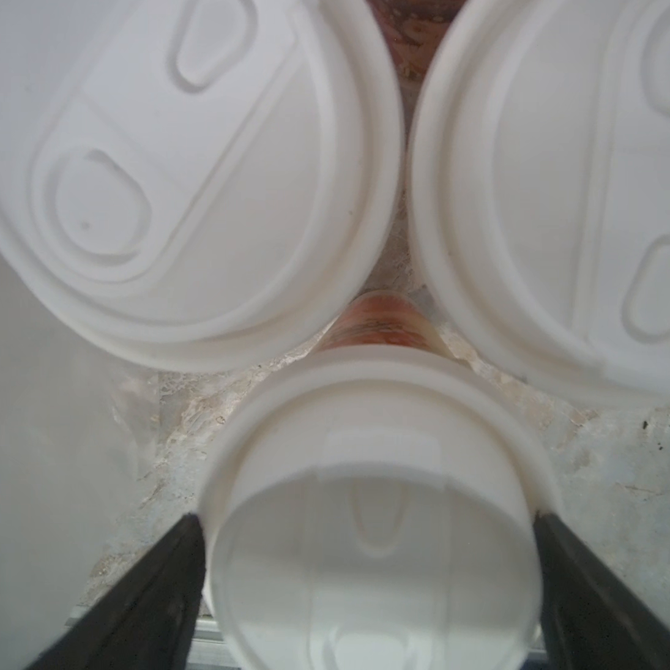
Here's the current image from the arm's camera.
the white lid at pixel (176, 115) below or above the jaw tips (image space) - above
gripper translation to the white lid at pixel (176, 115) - 0.04 m left, 0.08 m up, 0.01 m forward
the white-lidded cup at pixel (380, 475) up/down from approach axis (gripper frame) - 0.03 m up
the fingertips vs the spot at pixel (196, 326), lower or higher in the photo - lower
